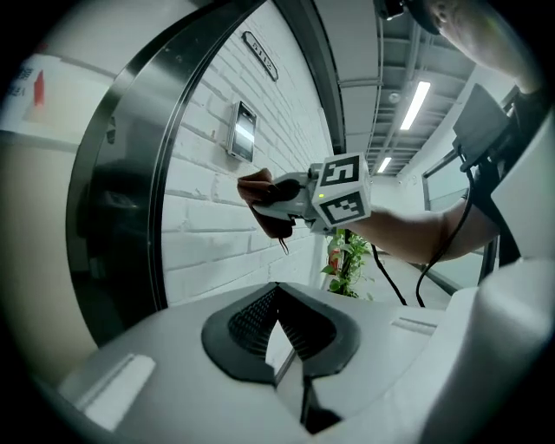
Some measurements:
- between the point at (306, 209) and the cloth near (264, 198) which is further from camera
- the cloth near (264, 198)
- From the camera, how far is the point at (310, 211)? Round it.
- 0.19m
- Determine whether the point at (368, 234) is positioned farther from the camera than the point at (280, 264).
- no
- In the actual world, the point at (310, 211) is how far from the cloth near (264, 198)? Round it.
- 0.08m
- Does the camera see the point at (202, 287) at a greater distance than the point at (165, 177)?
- yes
